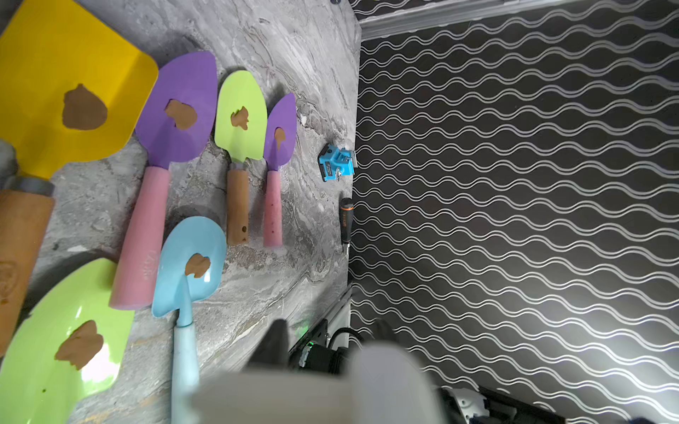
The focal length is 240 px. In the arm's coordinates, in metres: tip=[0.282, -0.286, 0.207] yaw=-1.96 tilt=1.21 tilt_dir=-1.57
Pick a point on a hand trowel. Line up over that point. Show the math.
Hand trowel: at (241, 106)
Going straight down, the gripper lands at: (90, 267)
Offset right in the image ≈ 0.152 m
Offset up in the image ≈ 0.136 m
Image right, in the arm's axes = (cos(yaw), sin(yaw)) = (cos(-1.96), sin(-1.96)) = (-0.379, -0.925)
Image up, in the arm's axes = (-sin(yaw), cos(yaw)) = (0.925, -0.379)
Move = offset right * image right + offset up * image up = 0.152 * (-0.379, -0.925) + 0.136 * (0.925, -0.379) = (0.068, -0.192) m
Goal = tip + move = (0.282, -0.286) + (0.068, -0.192) = (0.350, -0.478) m
Length of the move = sqrt(0.068^2 + (-0.192)^2) = 0.204 m
Lined up to begin with (within 0.02 m)? 0.204 >= 0.02, so no
